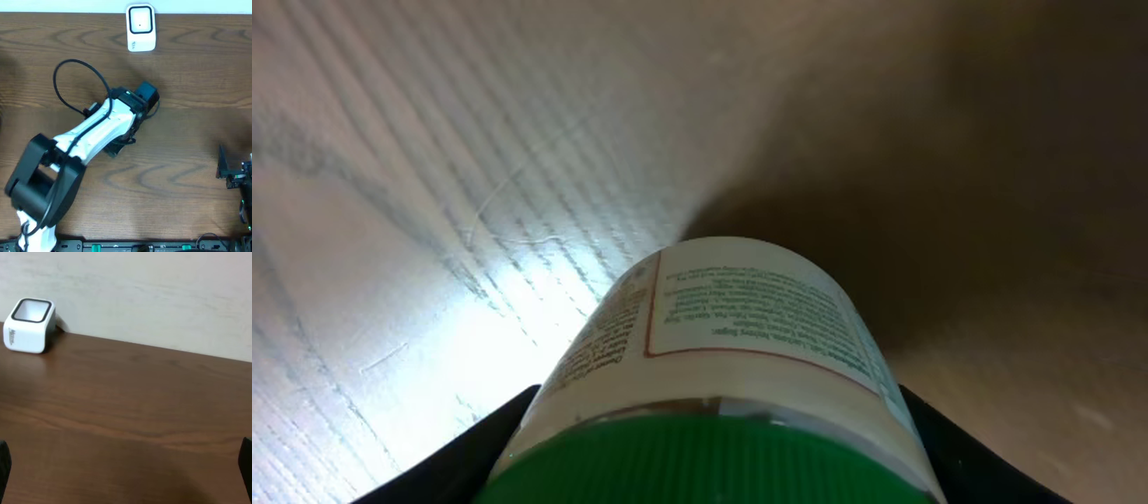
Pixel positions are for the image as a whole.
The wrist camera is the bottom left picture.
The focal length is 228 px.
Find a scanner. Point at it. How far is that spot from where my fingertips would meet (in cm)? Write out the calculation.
Where the fingertips would meet: at (121, 460), depth ≈ 9.5 cm
Scanner: at (29, 325), depth ≈ 44.5 cm
Ahead = object depth - fingertip depth = 44.5 - 9.5 = 35.0 cm
Right of the fingertips ≈ -18.1 cm
Down from the fingertips ≈ -13.6 cm
Total distance = sqrt(ahead^2 + right^2 + down^2) = sqrt(35.0^2 + (-18.1)^2 + (-13.6)^2) = 41.7 cm
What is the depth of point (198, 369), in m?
0.524
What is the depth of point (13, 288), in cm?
56.8
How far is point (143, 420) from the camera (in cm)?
35.2
